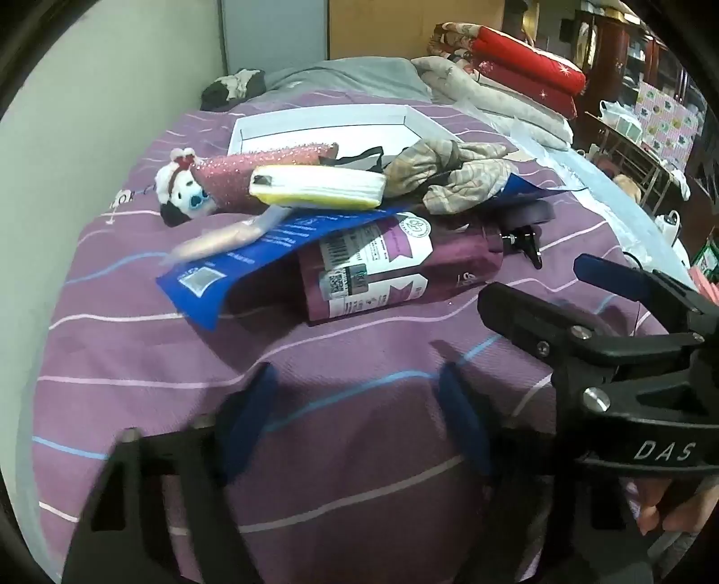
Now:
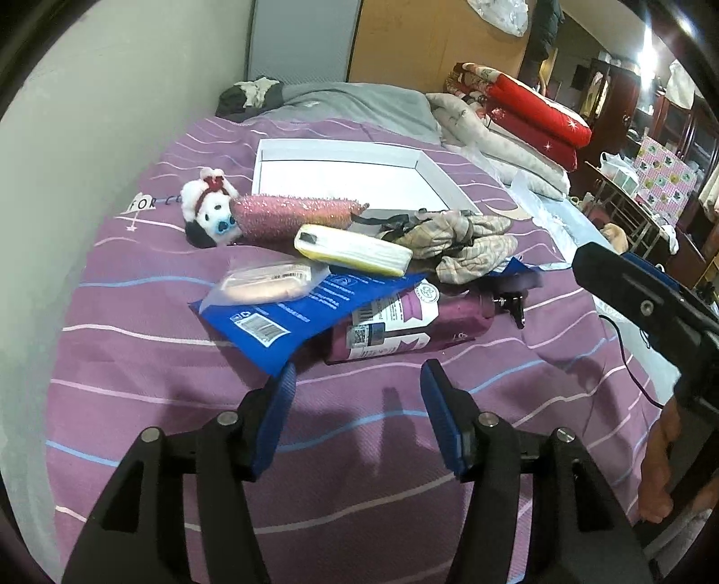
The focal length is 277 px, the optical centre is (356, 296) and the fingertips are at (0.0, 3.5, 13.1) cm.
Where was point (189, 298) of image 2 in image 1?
[157, 273]
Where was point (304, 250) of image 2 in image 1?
[261, 195]
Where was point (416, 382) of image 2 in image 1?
[412, 342]
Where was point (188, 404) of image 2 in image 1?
[160, 385]
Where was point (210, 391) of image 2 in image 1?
[180, 368]
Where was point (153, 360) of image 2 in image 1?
[125, 342]
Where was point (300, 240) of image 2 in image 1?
[254, 184]
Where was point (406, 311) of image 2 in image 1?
[390, 249]
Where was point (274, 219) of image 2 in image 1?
[239, 178]
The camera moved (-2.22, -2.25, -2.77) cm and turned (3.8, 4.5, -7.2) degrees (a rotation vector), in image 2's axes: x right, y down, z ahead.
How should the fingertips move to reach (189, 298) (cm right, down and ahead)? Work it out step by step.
In image 1: (157, 273)
Lens distortion: too large to triangulate
Depth by eye ~ 16.1 cm
Right of the camera ~ -11.1 cm
Down from the camera ~ 0.2 cm
From the fingertips = (right, down, depth) - fingertips = (-11.1, 0.2, 16.1) - (0.0, 3.5, 13.1) = (-11.1, -3.3, 3.0) cm
Between the fingers? no
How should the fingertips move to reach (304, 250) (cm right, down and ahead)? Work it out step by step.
In image 1: (261, 195)
Lens distortion: too large to triangulate
Depth by eye ~ 15.3 cm
Right of the camera = (x - centre x) * depth / focal length = (304 - 356) * 15.3 / 277 = -2.9 cm
Down from the camera = (y - centre y) * depth / focal length = (250 - 296) * 15.3 / 277 = -2.5 cm
From the fingertips = (right, down, depth) - fingertips = (-2.9, -2.5, 15.3) - (0.0, 3.5, 13.1) = (-2.9, -6.0, 2.2) cm
Between the fingers? no
